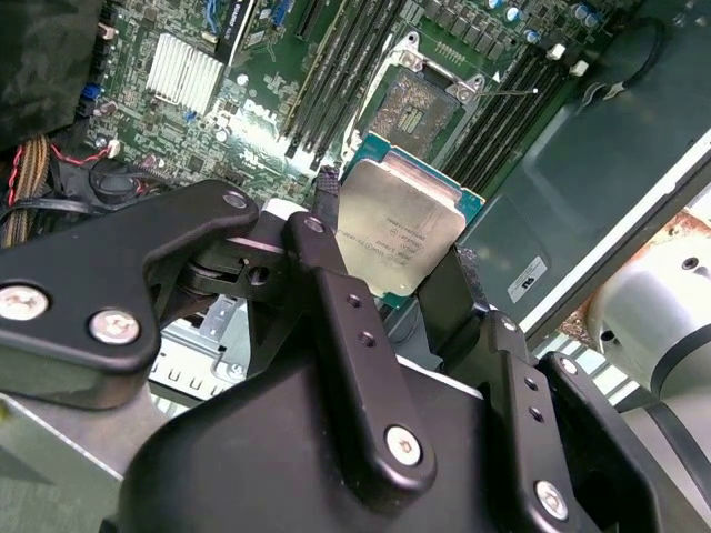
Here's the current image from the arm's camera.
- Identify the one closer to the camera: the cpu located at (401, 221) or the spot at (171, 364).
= cpu located at (401, 221)
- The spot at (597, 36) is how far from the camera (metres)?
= 0.294
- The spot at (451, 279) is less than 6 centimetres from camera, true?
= No
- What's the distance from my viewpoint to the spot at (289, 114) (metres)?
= 0.329
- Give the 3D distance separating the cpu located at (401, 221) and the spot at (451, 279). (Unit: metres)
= 0.025
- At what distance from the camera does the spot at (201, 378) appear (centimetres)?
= 36.5
